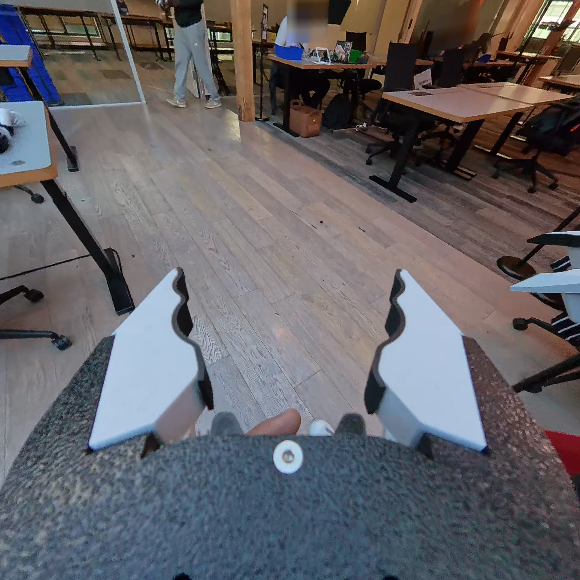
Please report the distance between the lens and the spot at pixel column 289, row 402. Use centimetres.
106
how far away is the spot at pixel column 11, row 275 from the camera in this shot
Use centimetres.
138
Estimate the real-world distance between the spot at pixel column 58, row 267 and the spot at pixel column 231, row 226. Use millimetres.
1078
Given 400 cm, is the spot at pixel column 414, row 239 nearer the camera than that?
yes
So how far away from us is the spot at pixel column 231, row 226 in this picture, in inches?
73
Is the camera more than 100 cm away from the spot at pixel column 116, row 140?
yes
